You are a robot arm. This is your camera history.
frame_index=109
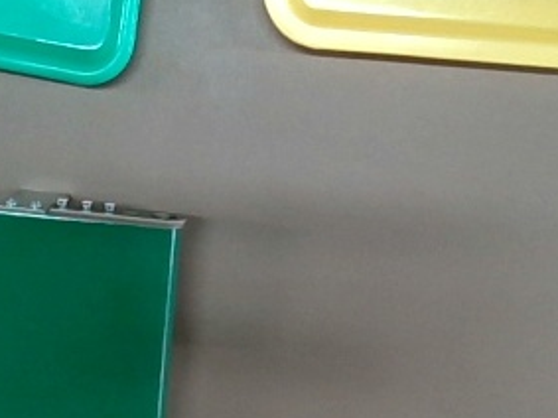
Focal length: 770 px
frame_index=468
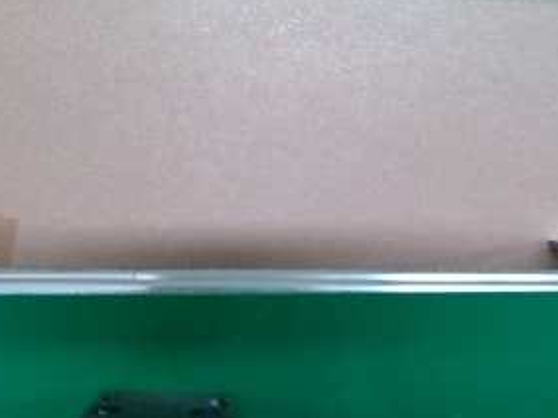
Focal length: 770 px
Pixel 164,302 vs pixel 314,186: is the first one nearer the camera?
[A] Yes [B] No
A

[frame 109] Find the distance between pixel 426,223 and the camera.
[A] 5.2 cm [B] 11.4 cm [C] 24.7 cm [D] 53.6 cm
D

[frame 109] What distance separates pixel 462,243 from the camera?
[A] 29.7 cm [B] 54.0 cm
B

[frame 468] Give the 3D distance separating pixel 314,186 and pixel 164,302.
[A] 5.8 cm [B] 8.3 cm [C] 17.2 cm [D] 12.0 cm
B

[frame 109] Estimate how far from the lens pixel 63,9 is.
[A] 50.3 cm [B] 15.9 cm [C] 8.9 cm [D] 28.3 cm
A

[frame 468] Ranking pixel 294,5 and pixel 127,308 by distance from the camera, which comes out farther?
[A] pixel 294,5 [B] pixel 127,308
A

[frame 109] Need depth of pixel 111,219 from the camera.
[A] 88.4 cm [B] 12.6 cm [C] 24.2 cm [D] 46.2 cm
D

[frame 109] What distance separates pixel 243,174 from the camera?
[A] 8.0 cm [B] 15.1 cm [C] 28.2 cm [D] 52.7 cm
D

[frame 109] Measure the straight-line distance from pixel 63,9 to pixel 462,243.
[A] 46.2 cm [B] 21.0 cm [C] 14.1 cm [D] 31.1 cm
D

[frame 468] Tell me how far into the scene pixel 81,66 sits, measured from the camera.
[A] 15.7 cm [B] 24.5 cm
B

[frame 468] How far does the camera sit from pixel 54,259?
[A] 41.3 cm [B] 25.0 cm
B

